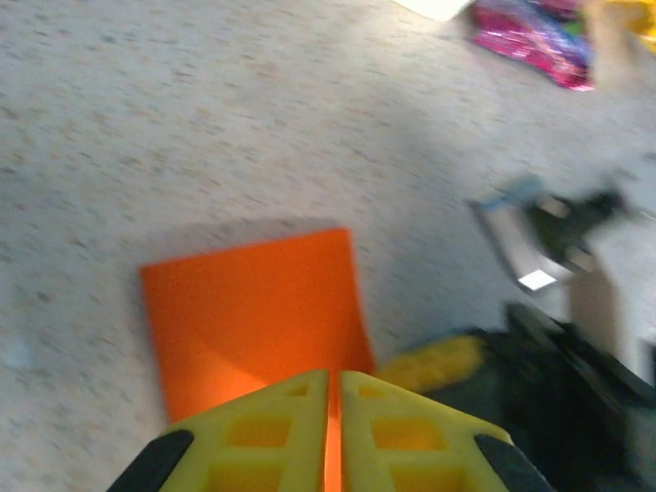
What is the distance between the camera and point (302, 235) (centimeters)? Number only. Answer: 18.7
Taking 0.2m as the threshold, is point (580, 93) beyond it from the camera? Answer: Yes.
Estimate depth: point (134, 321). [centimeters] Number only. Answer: 14.7
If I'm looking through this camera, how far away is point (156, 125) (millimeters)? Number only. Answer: 164
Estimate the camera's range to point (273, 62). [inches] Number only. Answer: 7.7
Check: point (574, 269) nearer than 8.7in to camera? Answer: Yes.
